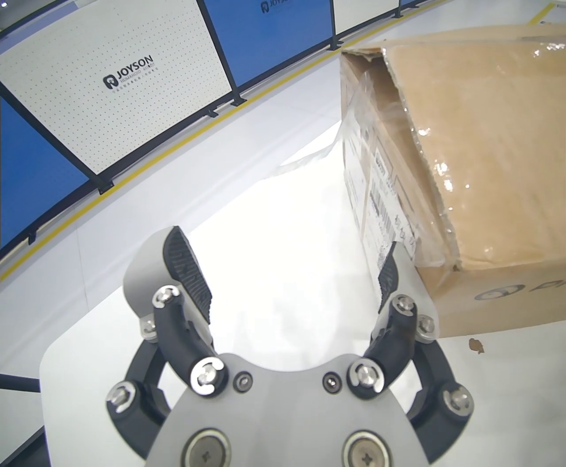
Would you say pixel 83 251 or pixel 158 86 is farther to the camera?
pixel 158 86

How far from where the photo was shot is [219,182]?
4.837 ft

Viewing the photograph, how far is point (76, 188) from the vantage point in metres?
1.647

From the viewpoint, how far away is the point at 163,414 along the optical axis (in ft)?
0.214

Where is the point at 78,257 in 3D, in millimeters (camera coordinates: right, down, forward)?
(-1432, 161, 1358)

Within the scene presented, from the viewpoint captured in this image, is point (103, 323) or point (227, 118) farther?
point (227, 118)

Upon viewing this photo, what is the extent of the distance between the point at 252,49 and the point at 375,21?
196.8cm

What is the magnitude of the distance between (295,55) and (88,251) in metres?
2.650

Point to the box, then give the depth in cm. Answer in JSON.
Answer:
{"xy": [464, 155], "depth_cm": 9.6}

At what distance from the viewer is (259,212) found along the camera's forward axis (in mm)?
329

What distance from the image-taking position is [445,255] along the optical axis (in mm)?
85

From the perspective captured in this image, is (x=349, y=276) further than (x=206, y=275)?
No

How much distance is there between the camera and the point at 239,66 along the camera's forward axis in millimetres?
1952

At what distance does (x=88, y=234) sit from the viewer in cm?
147.2

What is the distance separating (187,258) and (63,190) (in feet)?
7.703

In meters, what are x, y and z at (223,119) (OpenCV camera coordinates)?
(-0.630, -1.085, 1.978)

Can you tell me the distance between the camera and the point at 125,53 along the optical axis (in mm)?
1418

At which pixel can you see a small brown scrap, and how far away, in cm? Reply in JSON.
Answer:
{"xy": [476, 344], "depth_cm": 17.9}

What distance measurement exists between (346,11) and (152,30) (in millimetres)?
2159
